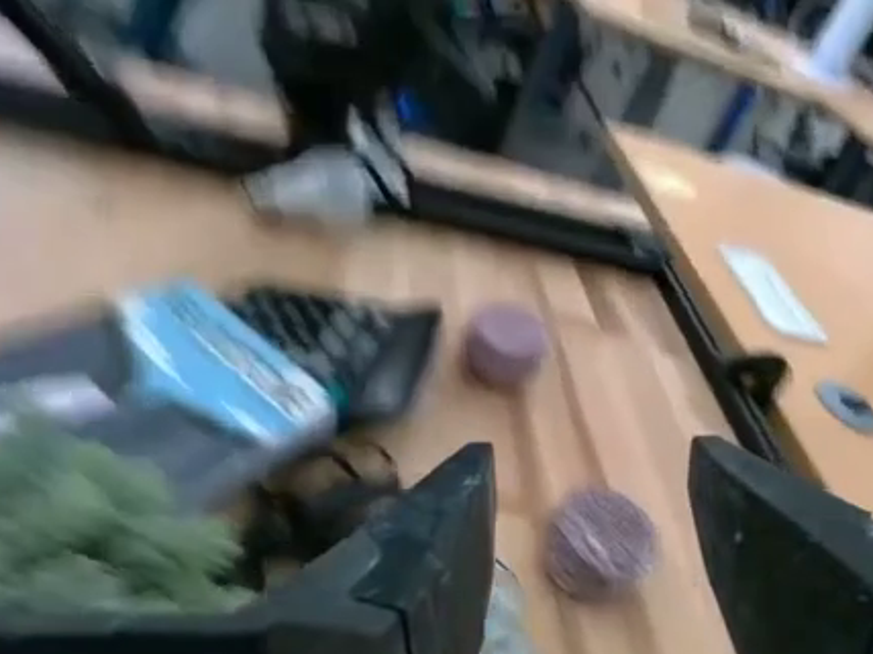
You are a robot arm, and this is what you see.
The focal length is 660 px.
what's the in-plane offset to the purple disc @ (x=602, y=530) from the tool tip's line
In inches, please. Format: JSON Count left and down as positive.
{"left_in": -1.3, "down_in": 6.2}

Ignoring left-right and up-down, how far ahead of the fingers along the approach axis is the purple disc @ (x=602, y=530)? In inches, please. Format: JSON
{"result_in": 8.5}

